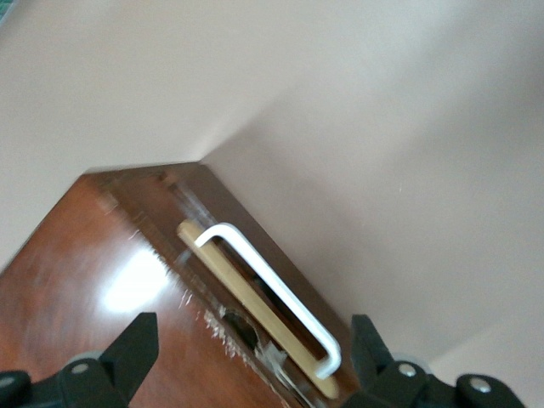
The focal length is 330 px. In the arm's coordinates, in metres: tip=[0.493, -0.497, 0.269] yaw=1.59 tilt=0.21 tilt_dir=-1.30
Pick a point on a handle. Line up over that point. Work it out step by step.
Handle: pixel (272, 285)
Where the gripper would land: (310, 225)
Error right in the picture ≈ -0.017 m
Error up in the picture ≈ -0.024 m
Picture right, in the arm's axes = (cos(yaw), sin(yaw)) = (cos(1.59), sin(1.59)) = (-0.019, 1.000)
Picture up, in the arm's axes = (-sin(yaw), cos(yaw)) = (-1.000, -0.019)
Move = error right · picture right + error up · picture up = -0.017 · (-0.019, 1.000) + (-0.024) · (-1.000, -0.019) = (0.024, -0.017) m
New position = tip + move = (0.493, -0.497) + (0.024, -0.017) = (0.517, -0.514) m
Distance to move = √(0.024² + (-0.017)²) = 0.029 m
Already lined up (within 0.02 m)? 0.029 ≥ 0.02, so no
